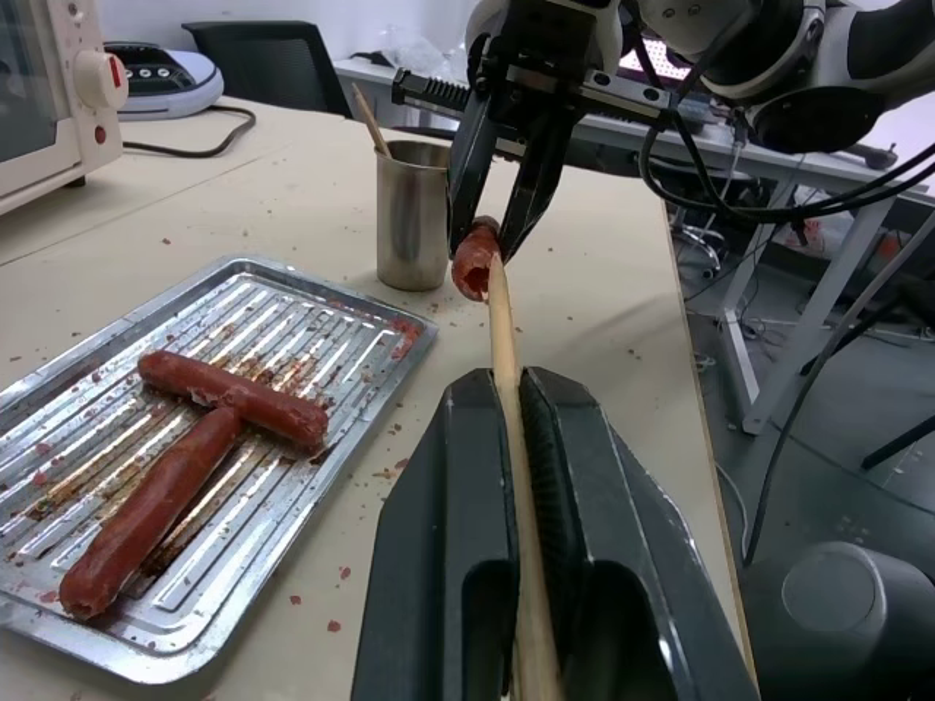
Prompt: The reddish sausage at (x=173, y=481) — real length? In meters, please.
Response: 0.09 m

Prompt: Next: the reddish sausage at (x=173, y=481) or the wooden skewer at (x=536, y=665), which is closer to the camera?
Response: the wooden skewer

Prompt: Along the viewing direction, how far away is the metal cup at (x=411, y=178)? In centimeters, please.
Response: 35 cm

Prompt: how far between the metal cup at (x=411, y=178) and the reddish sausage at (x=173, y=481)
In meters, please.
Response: 0.22 m

